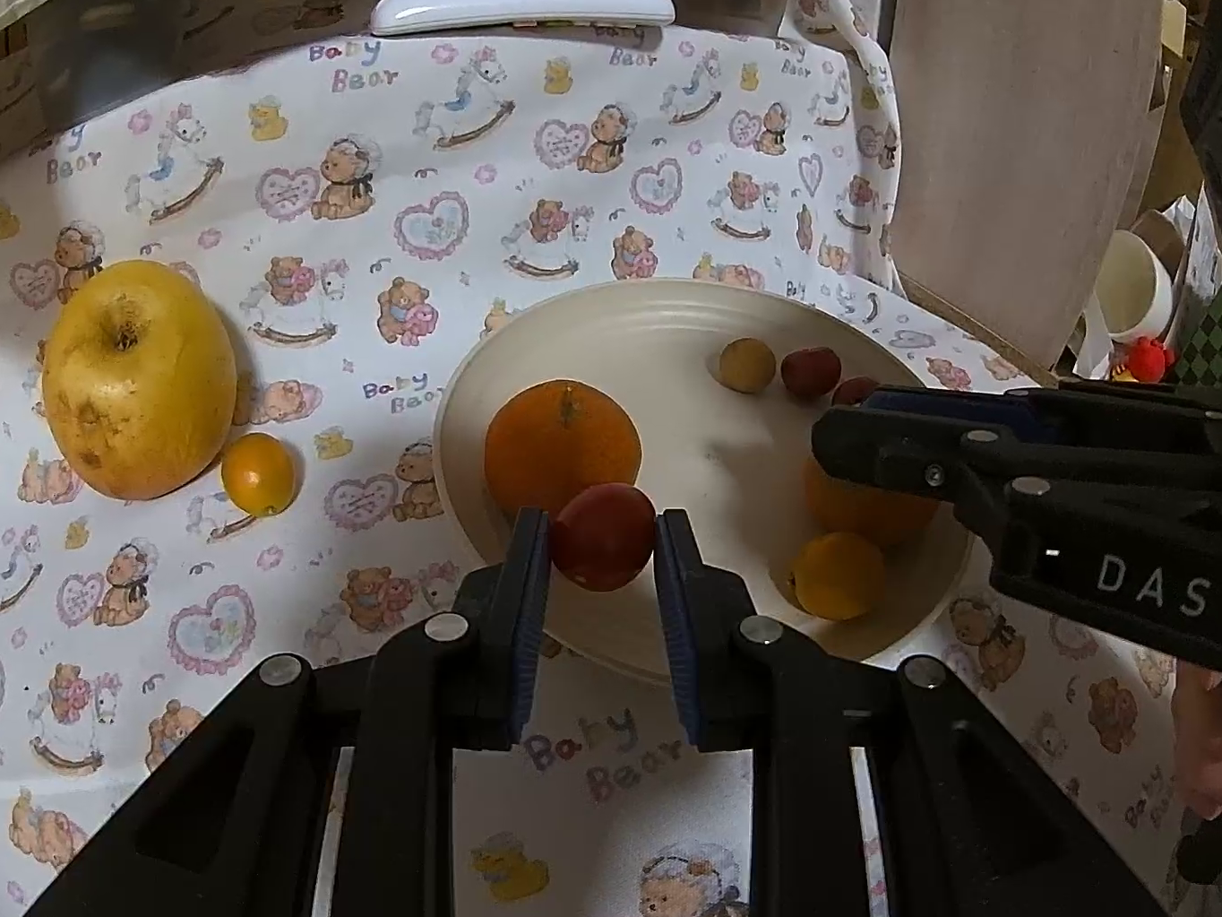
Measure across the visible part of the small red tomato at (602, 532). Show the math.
Actual size ~ 2.4 cm
Opposite edges: (602, 484), (602, 591)
Size in the image = 591 - 484 = 107 px
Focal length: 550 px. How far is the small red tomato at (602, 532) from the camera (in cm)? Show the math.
Depth = focal length * actual size / size in the image = 550 * 2.4 / 107 = 12.3 cm
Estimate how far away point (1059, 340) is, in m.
0.277
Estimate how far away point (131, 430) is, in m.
0.135
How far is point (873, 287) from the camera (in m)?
0.378
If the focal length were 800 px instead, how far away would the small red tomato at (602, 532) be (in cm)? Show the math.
Depth = focal length * actual size / size in the image = 800 * 2.4 / 107 = 17.9 cm
